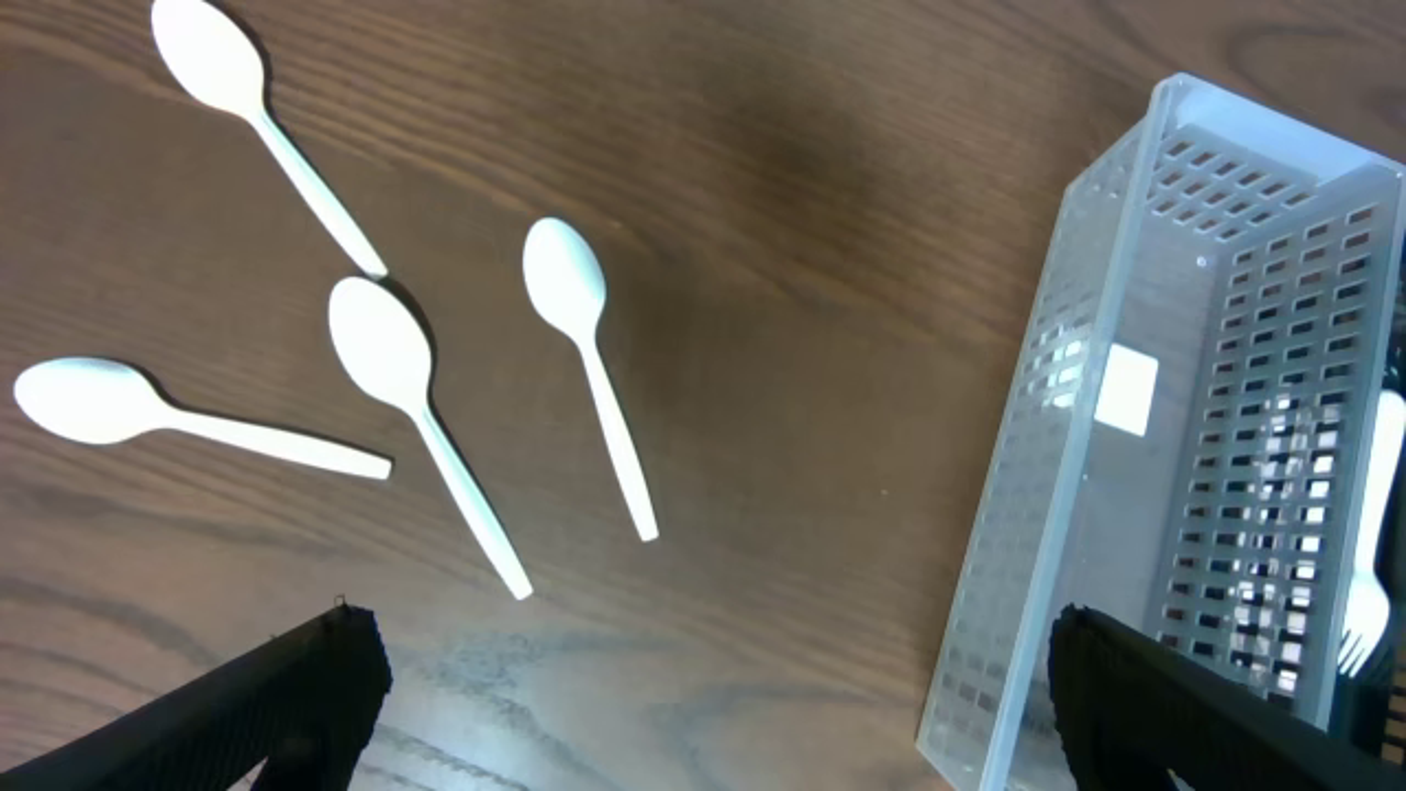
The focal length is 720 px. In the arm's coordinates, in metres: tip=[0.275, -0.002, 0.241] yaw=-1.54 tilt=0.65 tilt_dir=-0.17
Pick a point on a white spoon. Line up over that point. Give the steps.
White spoon: at (378, 337)
Going straight down, the gripper lands at: (626, 562)
Error right in the picture ≈ -0.120 m
Error up in the picture ≈ 0.104 m
Picture right, in the arm's axes = (cos(yaw), sin(yaw)) = (cos(-1.54), sin(-1.54)) = (0.031, -1.000)
Picture up, in the arm's axes = (-sin(yaw), cos(yaw)) = (1.000, 0.031)
Move = error right × picture right + error up × picture up = -0.120 × (0.031, -1.000) + 0.104 × (1.000, 0.031) = (0.100, 0.123) m
Target = tip + move = (0.275, -0.002) + (0.100, 0.123) = (0.375, 0.121) m
Distance to move = √(0.100² + 0.123²) = 0.159 m
Already lined up (within 0.02 m)? 0.159 ≥ 0.02, so no
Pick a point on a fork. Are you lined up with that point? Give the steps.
Fork: at (1369, 605)
Going straight down, the gripper lands at: (626, 562)
Error right in the picture ≈ 0.386 m
Error up in the picture ≈ -0.022 m
Picture right, in the arm's axes = (cos(yaw), sin(yaw)) = (cos(-1.54), sin(-1.54)) = (0.031, -1.000)
Picture up, in the arm's axes = (-sin(yaw), cos(yaw)) = (1.000, 0.031)
Move = error right × picture right + error up × picture up = 0.386 × (0.031, -1.000) + (-0.022) × (1.000, 0.031) = (-0.010, -0.387) m
Target = tip + move = (0.275, -0.002) + (-0.010, -0.387) = (0.265, -0.389) m
Distance to move = √((-0.010)² + (-0.387)²) = 0.387 m
Lined up (within 0.02 m)? 0.387 ≥ 0.02, so no
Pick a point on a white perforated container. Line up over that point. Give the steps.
White perforated container: at (1174, 519)
Going straight down, the gripper lands at: (626, 562)
Error right in the picture ≈ 0.287 m
Error up in the picture ≈ 0.021 m
Picture right, in the arm's axes = (cos(yaw), sin(yaw)) = (cos(-1.54), sin(-1.54)) = (0.031, -1.000)
Picture up, in the arm's axes = (-sin(yaw), cos(yaw)) = (1.000, 0.031)
Move = error right × picture right + error up × picture up = 0.287 × (0.031, -1.000) + 0.021 × (1.000, 0.031) = (0.030, -0.286) m
Target = tip + move = (0.275, -0.002) + (0.030, -0.286) = (0.305, -0.288) m
Distance to move = √(0.030² + (-0.286)²) = 0.288 m
Already lined up (within 0.02 m)? 0.288 ≥ 0.02, so no
